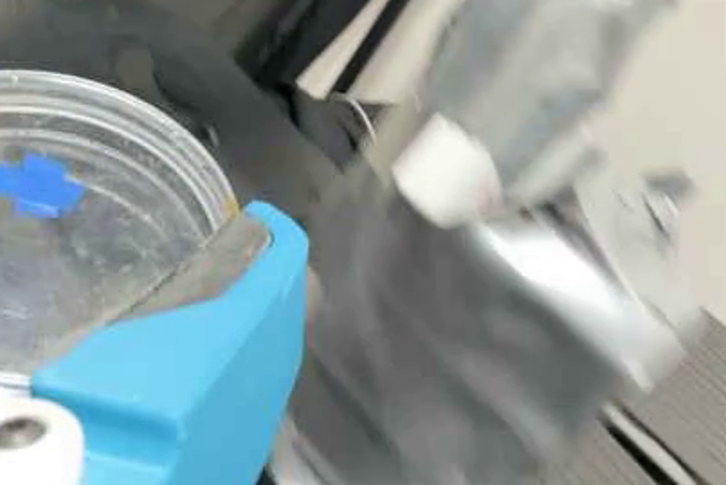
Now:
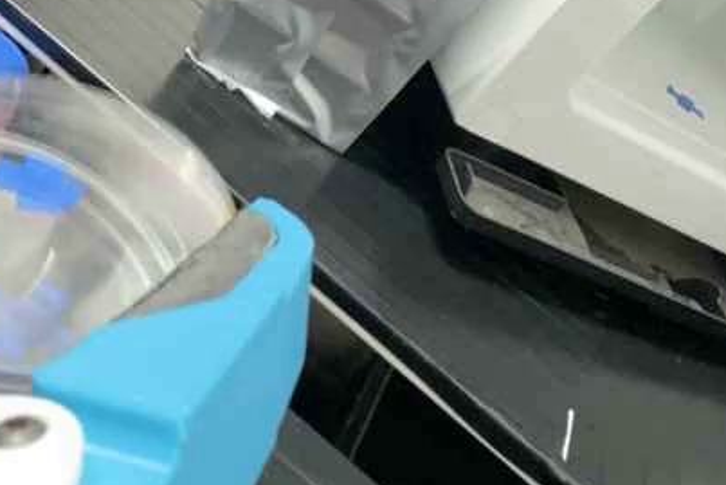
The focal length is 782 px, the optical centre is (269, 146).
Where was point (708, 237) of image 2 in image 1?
out of view
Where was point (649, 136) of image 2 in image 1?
out of view
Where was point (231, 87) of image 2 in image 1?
out of view
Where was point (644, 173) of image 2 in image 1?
out of view
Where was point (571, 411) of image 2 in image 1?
out of view
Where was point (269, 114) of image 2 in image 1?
out of view
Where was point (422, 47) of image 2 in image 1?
out of view
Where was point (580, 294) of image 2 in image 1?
out of view
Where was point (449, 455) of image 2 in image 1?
out of view
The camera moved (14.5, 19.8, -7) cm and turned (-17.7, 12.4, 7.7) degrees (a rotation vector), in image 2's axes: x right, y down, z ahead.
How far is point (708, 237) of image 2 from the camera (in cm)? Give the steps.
In image 1: out of view, so can't triangulate
Depth by eye ≈ 40.0 cm
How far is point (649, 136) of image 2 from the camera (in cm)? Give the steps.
In image 1: out of view, so can't triangulate
Depth by eye ≈ 35.9 cm
